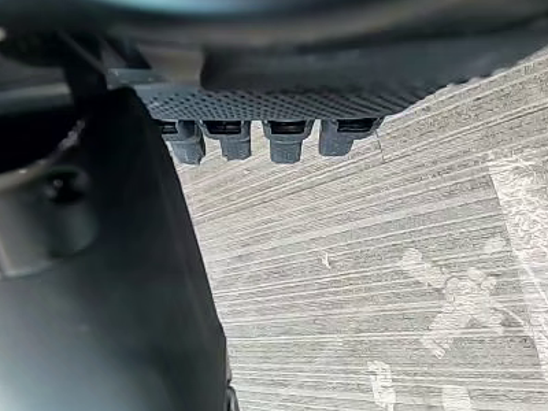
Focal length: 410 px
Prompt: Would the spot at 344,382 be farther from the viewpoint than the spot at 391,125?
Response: yep

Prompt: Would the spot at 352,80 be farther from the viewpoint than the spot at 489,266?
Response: nope

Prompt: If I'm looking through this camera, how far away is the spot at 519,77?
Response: 553 millimeters

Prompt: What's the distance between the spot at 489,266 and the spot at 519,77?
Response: 253 millimeters

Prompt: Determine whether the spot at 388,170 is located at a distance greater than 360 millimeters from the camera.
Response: yep

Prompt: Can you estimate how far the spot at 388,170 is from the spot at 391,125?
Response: 69 millimeters

